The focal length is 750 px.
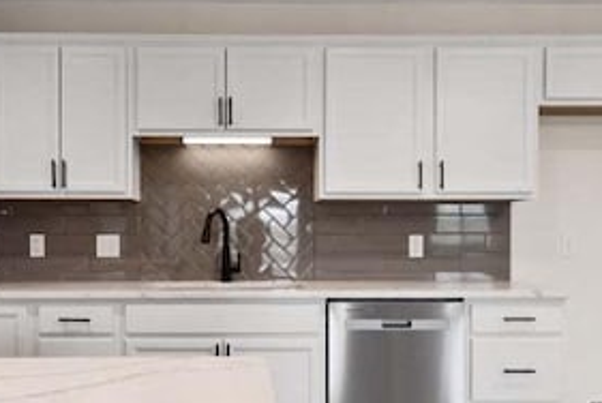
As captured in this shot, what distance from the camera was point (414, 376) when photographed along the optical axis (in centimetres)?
343

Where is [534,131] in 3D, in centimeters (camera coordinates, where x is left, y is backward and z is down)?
(-114, -382, -34)

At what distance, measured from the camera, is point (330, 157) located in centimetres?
374

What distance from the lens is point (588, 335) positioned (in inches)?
164

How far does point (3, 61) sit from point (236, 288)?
1.59 metres

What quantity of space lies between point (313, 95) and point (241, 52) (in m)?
0.41

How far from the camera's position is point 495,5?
4.18 meters

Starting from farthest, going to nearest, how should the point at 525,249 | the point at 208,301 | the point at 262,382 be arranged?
1. the point at 525,249
2. the point at 208,301
3. the point at 262,382

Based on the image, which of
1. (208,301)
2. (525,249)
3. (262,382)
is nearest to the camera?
(262,382)

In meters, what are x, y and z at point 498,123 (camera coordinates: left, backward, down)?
(-0.96, -3.81, -0.38)

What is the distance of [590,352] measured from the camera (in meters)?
4.16

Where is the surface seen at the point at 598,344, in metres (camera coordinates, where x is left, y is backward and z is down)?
(-1.61, -4.17, 0.78)

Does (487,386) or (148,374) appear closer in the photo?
(148,374)

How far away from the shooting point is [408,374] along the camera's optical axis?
343 cm

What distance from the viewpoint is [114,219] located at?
13.0ft

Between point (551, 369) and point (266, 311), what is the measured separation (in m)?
1.34

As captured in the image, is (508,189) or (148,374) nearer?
(148,374)

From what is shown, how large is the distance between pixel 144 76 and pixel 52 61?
0.46m

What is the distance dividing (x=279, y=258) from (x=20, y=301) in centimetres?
138

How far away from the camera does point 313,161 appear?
13.3 ft

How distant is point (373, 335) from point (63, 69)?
6.47 ft

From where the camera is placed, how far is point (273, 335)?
3.41 metres

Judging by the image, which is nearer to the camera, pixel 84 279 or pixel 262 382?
pixel 262 382
